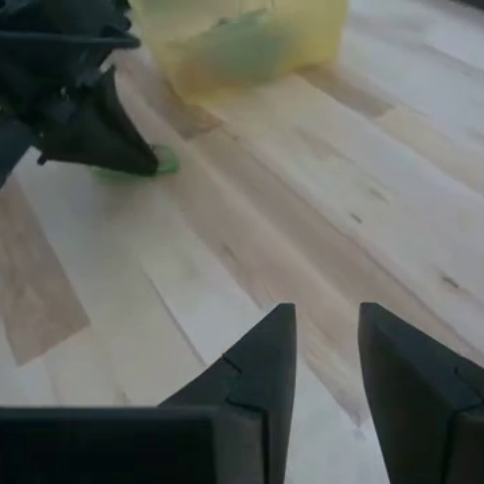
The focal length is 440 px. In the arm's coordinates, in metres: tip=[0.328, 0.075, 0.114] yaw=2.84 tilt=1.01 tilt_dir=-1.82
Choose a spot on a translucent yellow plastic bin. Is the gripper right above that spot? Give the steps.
Translucent yellow plastic bin: at (226, 45)
Spot straight below the gripper: (326, 449)
Gap right in the picture ~ -0.072 m
Gap up in the picture ~ 0.315 m
Picture right, in the arm's axes = (cos(yaw), sin(yaw)) = (cos(2.84), sin(2.84)) = (-0.955, 0.297)
Picture up, in the arm's axes = (-sin(yaw), cos(yaw)) = (-0.297, -0.955)
Move = gap right * picture right + gap up * picture up = -0.072 * (-0.955, 0.297) + 0.315 * (-0.297, -0.955) = (-0.025, -0.322) m
New position = tip + move = (0.328, 0.075) + (-0.025, -0.322) = (0.303, -0.247) m
Distance to move = sqrt((-0.025)**2 + (-0.322)**2) = 0.323 m
Lined up (within 0.02 m)? 0.323 >= 0.02, so no
